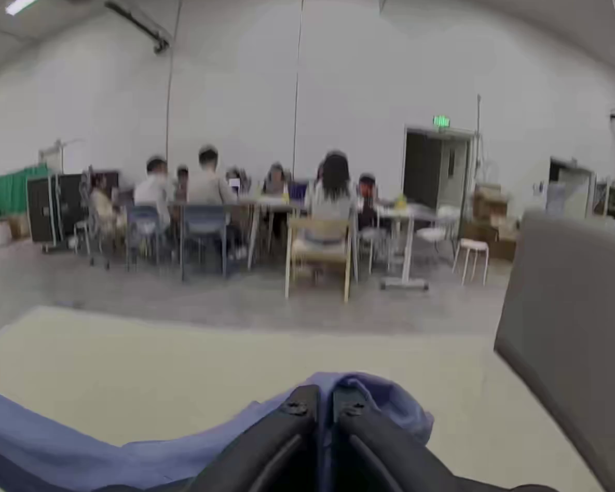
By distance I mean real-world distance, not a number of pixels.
the point at column 402, row 336 ↔ the point at column 306, row 139 distance ... 16ft
distance between the point at column 343, row 187 and the point at column 340, row 129 ... 11ft
farther target (the point at column 402, row 336, the point at column 340, row 129) ... the point at column 340, row 129
the point at column 216, row 36 depth estimate ... 16ft
the point at column 306, row 139 z distance from camera ... 18ft
the point at column 173, row 72 z distance from camera ... 17ft
closest between the point at column 412, row 193 and the point at column 343, row 187 ... the point at column 343, row 187
